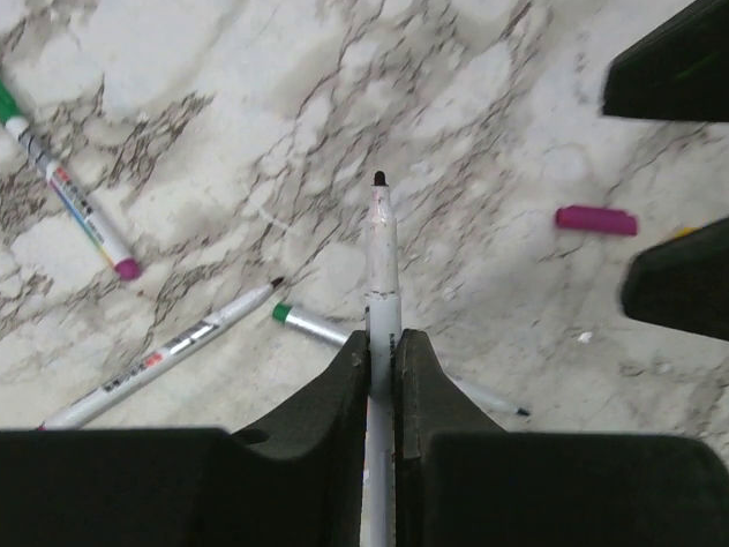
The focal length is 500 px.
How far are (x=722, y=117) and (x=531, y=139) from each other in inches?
5.84

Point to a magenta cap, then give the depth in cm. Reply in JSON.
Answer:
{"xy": [598, 222], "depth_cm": 24.8}

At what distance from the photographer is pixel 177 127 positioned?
27.1cm

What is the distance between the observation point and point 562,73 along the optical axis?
268mm

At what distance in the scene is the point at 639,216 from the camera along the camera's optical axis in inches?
10.07

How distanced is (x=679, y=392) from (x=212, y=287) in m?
0.24

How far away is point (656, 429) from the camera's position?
0.24 metres

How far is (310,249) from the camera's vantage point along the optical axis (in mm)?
260

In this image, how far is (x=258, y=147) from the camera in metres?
0.27

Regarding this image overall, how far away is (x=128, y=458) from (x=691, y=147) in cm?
31.0

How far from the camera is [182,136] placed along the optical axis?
0.888 feet

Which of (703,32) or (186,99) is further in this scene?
(186,99)

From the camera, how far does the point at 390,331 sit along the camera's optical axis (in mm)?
134

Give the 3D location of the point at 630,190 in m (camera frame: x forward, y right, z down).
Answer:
(0.258, 0.144, -0.045)

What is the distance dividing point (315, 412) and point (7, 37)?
0.30 m

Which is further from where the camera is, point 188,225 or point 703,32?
point 188,225

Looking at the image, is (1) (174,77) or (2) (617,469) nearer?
(2) (617,469)

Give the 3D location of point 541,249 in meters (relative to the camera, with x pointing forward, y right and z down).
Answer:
(0.255, 0.093, -0.012)
